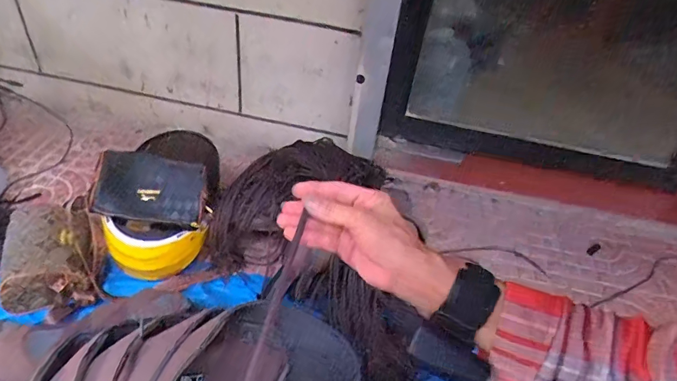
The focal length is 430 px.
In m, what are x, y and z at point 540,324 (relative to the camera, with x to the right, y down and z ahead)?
(0.157, 0.104, 0.334)

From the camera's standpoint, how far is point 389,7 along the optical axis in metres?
0.909

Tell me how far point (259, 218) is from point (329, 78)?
1.368ft

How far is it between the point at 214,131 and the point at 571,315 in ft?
4.027

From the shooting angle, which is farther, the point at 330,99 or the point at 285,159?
the point at 330,99

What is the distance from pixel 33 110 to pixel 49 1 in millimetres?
350

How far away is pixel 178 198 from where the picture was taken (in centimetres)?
90.9

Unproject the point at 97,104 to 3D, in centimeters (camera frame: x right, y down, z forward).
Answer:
(-77.2, -27.5, 137.3)

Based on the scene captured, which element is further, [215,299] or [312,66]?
[312,66]

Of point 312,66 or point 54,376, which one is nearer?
point 54,376

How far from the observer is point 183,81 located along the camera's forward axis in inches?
49.64

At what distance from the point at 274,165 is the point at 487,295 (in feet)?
2.474

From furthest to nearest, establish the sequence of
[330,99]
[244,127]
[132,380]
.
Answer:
[244,127] → [330,99] → [132,380]

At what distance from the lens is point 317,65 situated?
1.119 meters

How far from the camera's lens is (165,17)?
1107 millimetres

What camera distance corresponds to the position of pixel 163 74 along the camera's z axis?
1.257 metres

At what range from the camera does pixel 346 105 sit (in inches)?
47.46

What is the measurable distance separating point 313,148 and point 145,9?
1.845 ft

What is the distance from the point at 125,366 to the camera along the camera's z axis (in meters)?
0.389

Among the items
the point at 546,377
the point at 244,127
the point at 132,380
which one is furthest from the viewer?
the point at 244,127

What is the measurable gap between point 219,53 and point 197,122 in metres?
0.274

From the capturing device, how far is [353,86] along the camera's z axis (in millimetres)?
1146

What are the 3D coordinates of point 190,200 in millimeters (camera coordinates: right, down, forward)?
(-317, 21, 921)
